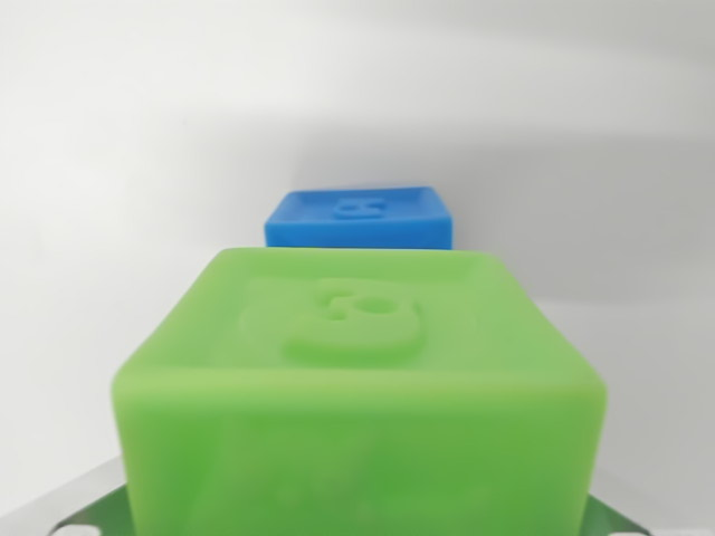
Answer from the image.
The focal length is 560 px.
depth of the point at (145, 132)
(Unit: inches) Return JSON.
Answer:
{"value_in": 8}
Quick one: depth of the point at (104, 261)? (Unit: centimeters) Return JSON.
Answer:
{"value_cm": 22}
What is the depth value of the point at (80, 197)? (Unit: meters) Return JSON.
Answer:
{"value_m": 0.21}
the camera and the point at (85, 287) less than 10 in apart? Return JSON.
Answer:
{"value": true}
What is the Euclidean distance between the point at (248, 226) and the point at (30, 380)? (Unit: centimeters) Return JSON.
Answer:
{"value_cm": 11}
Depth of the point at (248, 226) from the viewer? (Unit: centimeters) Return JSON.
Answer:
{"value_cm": 21}
